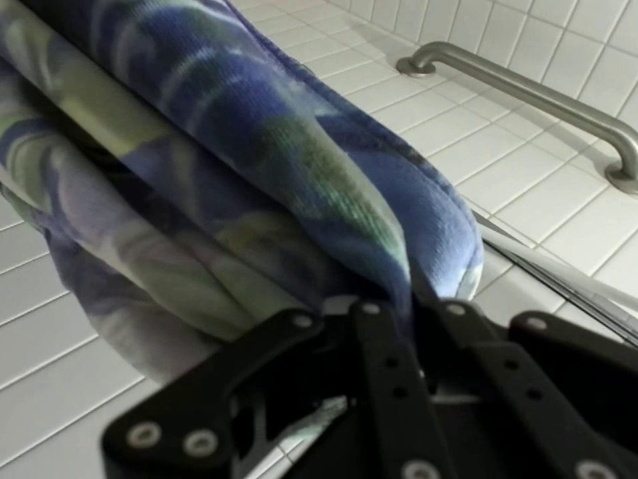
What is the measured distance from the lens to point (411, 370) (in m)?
0.10

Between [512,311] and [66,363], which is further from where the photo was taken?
[512,311]

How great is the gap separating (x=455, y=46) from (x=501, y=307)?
23.69 inches

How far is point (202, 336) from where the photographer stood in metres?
0.15

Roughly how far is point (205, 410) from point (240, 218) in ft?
0.22

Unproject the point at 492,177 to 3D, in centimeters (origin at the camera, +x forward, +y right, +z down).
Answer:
(83.4, 29.2, -10.5)

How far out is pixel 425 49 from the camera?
1029 mm

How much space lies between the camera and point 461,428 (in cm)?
9.0

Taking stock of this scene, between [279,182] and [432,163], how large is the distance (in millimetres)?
751

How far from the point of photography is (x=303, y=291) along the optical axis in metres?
0.14

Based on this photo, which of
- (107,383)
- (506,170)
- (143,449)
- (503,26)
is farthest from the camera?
(503,26)

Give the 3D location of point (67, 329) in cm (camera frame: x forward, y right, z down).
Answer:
(53.4, -28.2, 10.1)

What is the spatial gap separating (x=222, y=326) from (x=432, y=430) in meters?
0.08

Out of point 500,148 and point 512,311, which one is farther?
point 500,148

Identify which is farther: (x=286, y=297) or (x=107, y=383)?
(x=107, y=383)

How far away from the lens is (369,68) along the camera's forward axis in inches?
42.70

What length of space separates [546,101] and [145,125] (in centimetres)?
91.6

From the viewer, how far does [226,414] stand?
9.0 centimetres

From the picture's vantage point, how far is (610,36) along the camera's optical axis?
0.87m

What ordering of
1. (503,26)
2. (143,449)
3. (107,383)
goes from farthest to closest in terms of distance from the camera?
1. (503,26)
2. (107,383)
3. (143,449)

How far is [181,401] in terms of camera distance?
0.09m

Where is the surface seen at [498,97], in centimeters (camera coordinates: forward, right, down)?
(104.3, 37.8, -29.9)

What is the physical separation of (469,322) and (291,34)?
3.865 feet
